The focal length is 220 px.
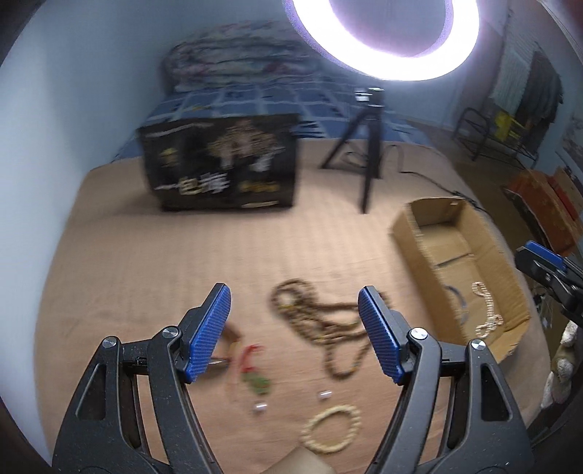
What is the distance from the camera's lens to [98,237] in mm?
284

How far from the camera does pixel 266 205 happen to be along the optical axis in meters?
0.344

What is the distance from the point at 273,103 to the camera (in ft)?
2.295

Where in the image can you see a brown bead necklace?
(321, 321)

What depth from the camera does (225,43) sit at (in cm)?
67.5

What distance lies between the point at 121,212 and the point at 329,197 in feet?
1.256

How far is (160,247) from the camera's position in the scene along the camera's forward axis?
29.1 cm

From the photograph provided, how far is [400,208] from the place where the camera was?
1.253 ft

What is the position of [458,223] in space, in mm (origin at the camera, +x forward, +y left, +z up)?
(340, -314, 13)

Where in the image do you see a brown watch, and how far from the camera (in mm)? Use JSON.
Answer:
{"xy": [231, 342], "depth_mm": 219}

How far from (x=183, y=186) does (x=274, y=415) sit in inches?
12.72

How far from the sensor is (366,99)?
0.917ft

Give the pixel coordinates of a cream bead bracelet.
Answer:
(331, 424)

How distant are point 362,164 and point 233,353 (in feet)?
1.406

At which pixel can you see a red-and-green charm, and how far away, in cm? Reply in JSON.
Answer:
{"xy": [254, 371], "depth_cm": 20.4}

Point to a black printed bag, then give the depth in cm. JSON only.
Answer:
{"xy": [223, 164], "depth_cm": 29.6}

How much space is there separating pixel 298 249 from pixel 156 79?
952mm

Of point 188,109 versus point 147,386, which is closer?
point 147,386

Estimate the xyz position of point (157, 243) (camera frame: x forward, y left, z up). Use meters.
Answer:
(0.294, 0.203, -0.019)

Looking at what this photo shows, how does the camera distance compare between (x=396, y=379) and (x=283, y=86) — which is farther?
(x=283, y=86)

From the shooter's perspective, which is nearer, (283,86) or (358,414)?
(358,414)

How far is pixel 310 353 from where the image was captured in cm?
22.1
